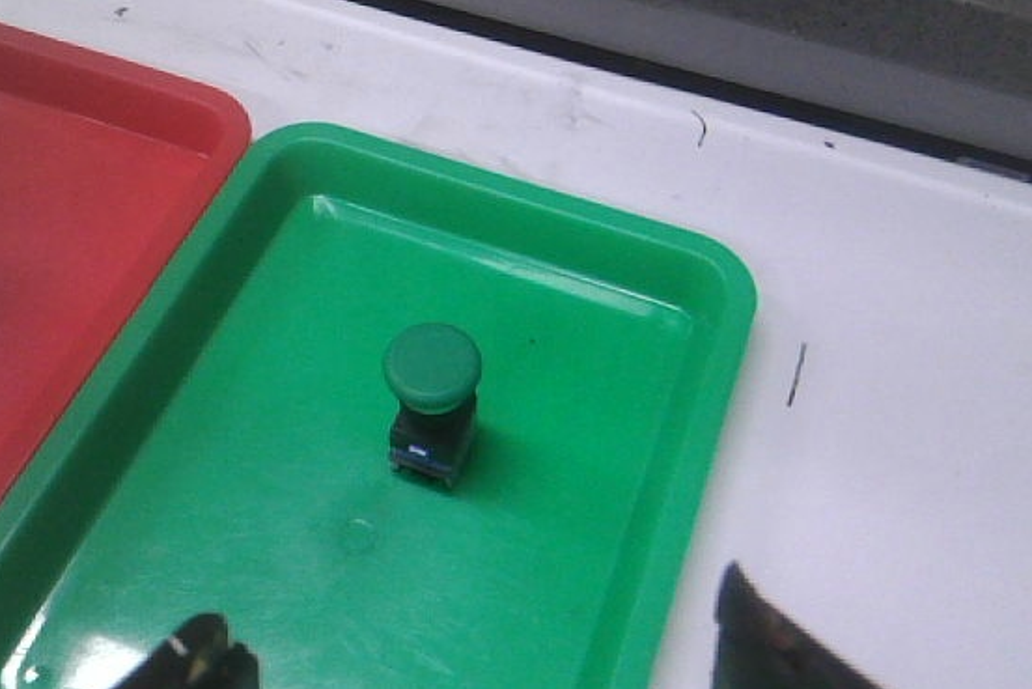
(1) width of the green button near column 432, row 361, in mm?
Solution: roughly 36 mm
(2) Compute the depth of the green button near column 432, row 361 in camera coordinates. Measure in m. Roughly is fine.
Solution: It's 0.35 m away.
